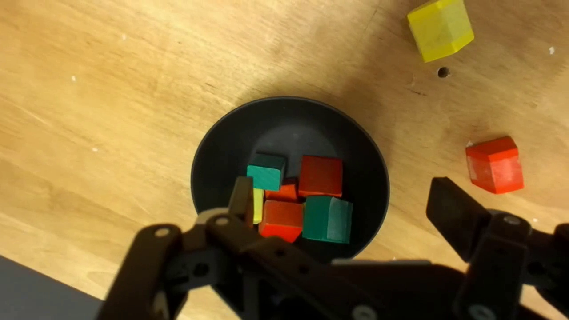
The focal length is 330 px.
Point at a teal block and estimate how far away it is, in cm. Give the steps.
Location: (265, 168)
Edge pixels: (247, 169), (283, 174)
Size in pixels = √((283 - 247)² + (174 - 169)²) = 36 px
Real size ≈ 3.5 cm
Depth = focal length · real size / size in pixels = 330 · 3.5 / 36 = 32.1 cm
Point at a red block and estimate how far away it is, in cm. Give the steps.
Location: (321, 169)
Edge pixels: (299, 176), (342, 178)
Size in pixels = √((342 - 299)² + (178 - 176)²) = 43 px
Real size ≈ 4.0 cm
Depth = focal length · real size / size in pixels = 330 · 4.0 / 43 = 30.7 cm
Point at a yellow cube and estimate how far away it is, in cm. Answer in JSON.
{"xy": [439, 22], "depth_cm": 24.4}
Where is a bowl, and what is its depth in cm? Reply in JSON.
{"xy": [291, 127], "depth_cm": 32.2}
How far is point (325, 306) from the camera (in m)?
0.070
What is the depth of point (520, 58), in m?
0.281
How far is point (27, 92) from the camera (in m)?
0.345
